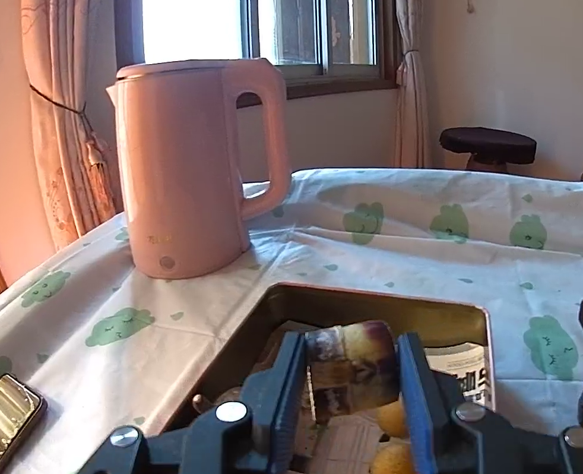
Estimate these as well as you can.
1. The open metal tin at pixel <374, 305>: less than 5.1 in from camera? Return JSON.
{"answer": false}
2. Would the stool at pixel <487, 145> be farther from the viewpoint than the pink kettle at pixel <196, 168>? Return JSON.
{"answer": true}
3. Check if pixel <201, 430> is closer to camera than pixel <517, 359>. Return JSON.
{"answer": true}
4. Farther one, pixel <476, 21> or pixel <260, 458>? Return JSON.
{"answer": "pixel <476, 21>"}
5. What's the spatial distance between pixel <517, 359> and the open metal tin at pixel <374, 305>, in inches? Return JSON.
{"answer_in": 4}
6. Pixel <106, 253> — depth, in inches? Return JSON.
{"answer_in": 15}
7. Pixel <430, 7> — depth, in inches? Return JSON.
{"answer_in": 81}
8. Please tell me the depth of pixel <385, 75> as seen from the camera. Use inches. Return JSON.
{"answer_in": 83}
